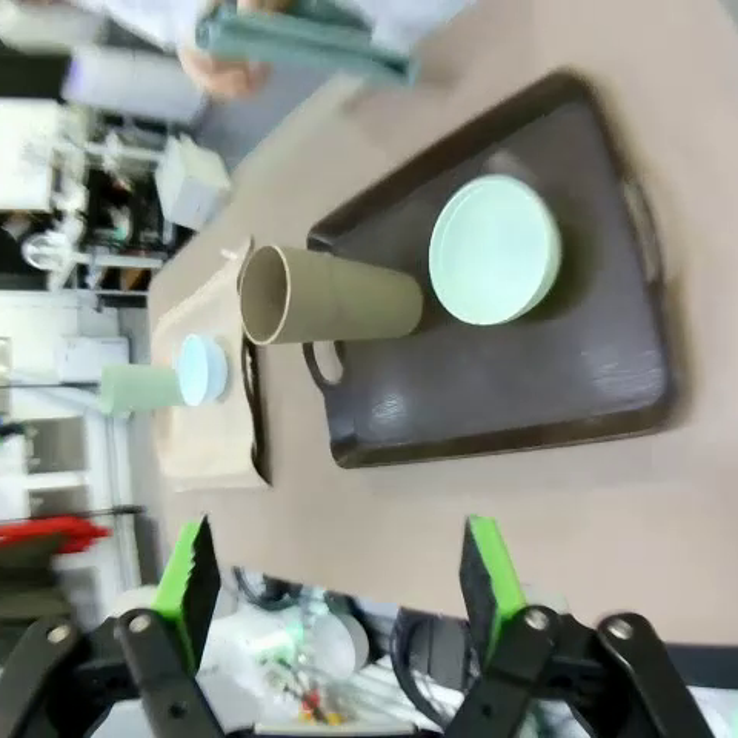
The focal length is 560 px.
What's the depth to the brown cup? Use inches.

Looking through the camera, the brown cup is about 18.2 in away.

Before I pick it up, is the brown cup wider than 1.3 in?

Yes

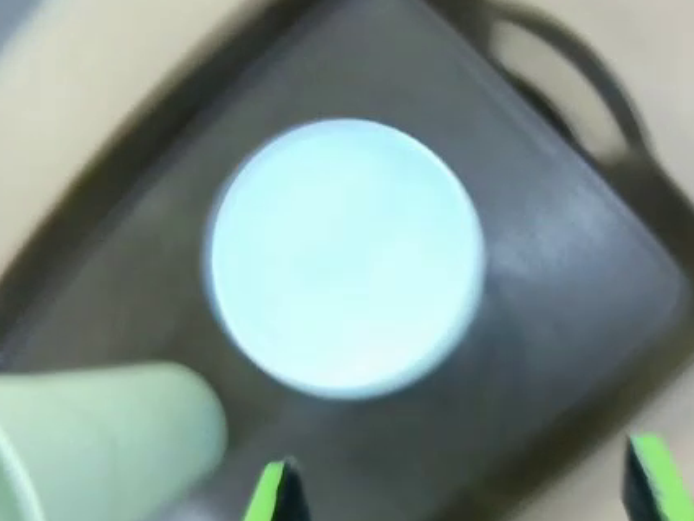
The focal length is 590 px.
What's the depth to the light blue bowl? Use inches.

Looking through the camera, the light blue bowl is about 9.7 in away.

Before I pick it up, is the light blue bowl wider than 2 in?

Yes

